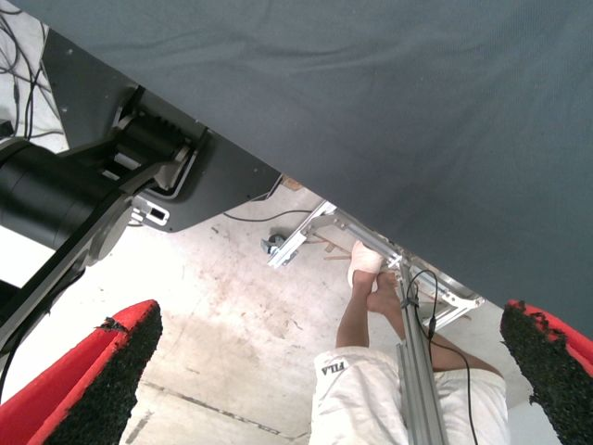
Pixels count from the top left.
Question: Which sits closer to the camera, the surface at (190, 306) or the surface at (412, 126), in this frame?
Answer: surface at (412, 126)

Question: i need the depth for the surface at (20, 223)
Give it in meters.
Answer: 0.480

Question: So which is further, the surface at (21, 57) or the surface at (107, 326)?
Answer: surface at (21, 57)

